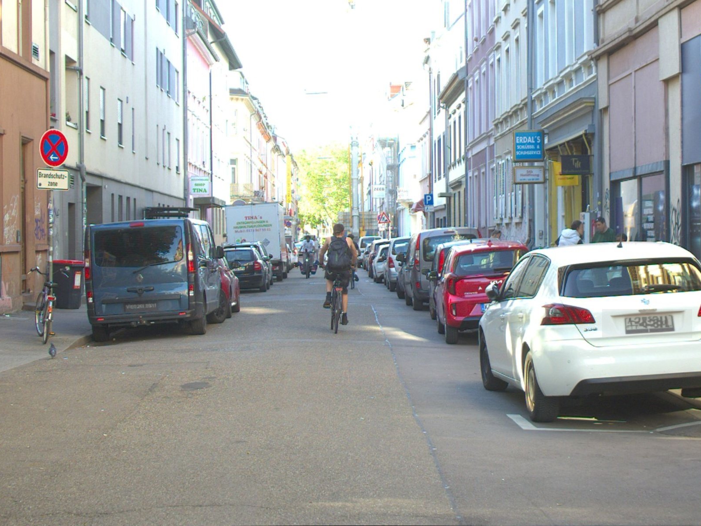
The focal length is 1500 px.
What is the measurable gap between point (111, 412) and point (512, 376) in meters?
4.01

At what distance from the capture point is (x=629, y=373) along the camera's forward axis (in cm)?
1207

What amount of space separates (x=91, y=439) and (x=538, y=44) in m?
32.8

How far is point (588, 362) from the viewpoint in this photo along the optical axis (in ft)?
39.7

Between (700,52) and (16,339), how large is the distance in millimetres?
11197

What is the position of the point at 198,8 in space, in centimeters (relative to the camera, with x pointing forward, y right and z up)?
(6485, -659, 1092)

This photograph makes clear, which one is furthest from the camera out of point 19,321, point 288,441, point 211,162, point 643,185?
point 211,162

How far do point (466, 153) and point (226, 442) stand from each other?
5827 centimetres

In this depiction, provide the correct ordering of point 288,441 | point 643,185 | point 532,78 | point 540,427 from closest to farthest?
point 288,441 → point 540,427 → point 643,185 → point 532,78

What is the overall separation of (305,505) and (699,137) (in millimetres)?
15446

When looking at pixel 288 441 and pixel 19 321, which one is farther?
pixel 19 321

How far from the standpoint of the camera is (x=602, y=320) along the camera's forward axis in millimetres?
12236

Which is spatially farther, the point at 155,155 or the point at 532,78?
the point at 155,155

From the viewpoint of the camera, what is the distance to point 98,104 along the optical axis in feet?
126

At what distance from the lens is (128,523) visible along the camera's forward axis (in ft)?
26.7

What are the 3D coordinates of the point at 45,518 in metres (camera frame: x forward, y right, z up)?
(8.37, -1.70, -1.41)

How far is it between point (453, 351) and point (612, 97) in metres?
10.9

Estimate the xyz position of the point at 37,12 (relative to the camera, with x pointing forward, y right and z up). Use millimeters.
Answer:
(31712, -6618, 5244)

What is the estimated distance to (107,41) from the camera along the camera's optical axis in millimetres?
40039

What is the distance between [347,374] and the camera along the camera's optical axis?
16539mm

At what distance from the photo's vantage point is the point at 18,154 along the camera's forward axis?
29.2m

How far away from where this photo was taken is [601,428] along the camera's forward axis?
12493 millimetres

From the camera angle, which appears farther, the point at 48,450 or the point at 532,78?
the point at 532,78
